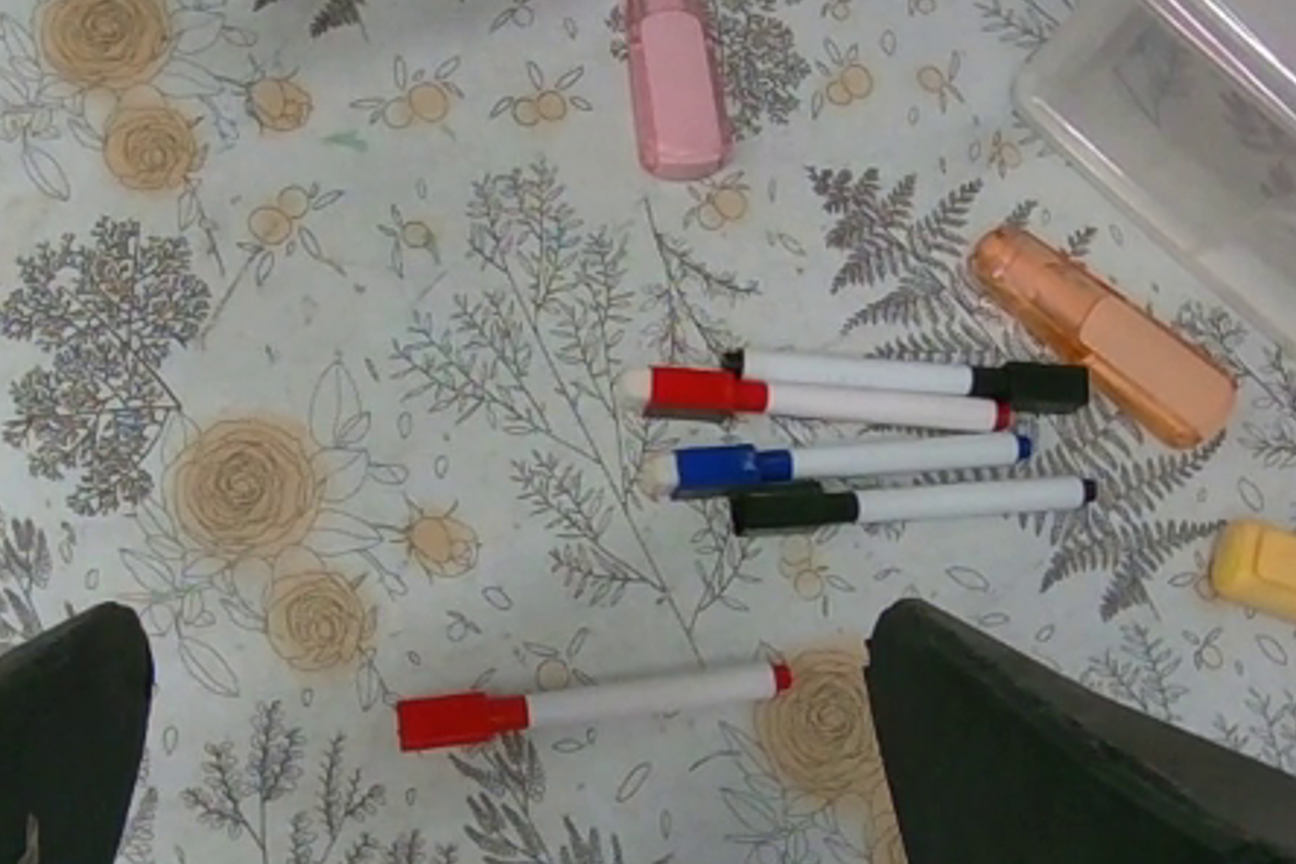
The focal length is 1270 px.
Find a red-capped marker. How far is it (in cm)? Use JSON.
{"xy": [445, 722], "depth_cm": 32.4}
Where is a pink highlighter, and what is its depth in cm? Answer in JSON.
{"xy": [678, 94], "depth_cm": 36.9}
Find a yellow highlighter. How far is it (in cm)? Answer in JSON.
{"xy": [1279, 570], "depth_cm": 34.5}
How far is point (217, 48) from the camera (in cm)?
37.6
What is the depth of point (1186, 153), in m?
0.357
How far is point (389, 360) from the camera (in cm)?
35.7
